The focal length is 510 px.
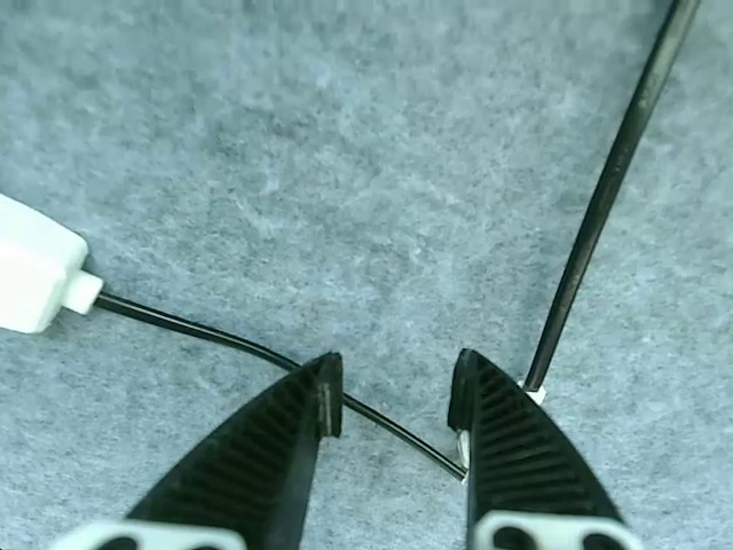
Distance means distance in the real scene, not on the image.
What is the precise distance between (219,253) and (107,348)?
0.177ft

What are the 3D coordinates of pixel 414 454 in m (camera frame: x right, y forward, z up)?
(0.013, 0.193, -0.066)

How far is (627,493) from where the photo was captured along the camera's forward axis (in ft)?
0.669

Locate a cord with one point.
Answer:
(206, 334)

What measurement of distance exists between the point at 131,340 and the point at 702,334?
0.180 m

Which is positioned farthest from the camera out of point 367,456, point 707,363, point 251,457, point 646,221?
point 367,456

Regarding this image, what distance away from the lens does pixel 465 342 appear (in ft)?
0.538

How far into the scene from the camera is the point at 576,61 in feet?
0.395

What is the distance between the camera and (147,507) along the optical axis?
0.081m

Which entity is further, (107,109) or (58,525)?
(58,525)

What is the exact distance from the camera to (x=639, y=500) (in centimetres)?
20.6

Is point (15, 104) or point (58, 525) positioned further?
point (58, 525)

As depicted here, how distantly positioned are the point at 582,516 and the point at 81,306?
0.135m

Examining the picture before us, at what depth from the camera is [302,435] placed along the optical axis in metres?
0.102

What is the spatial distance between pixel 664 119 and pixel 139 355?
16.5 centimetres

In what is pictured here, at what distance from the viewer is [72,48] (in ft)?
0.386

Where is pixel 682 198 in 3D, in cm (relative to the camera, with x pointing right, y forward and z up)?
(8.1, 13.9, 2.1)

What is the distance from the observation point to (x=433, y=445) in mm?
189
